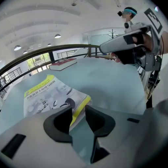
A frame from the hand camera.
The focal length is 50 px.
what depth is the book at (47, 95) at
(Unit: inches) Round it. 6 inches
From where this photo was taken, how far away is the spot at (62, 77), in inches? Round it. 11 inches
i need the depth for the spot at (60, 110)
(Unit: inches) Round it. 3 inches
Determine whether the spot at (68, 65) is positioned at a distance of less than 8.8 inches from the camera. No
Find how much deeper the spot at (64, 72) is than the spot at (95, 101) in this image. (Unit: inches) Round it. 8 inches
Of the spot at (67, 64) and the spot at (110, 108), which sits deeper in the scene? The spot at (67, 64)
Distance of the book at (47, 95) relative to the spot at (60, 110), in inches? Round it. 5 inches
